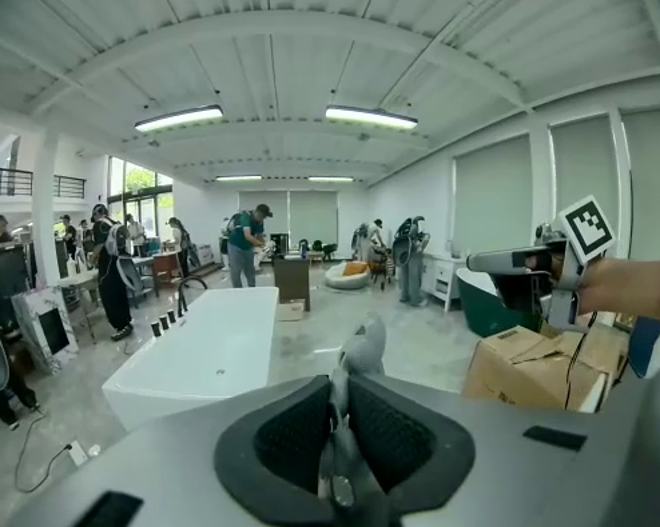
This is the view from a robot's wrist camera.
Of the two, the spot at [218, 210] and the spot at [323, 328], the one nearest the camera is the spot at [323, 328].
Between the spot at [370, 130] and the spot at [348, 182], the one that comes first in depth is the spot at [370, 130].
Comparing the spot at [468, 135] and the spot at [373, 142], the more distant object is the spot at [373, 142].
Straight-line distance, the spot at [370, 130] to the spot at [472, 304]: 10.0 feet.
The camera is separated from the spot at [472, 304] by 6.9 feet.
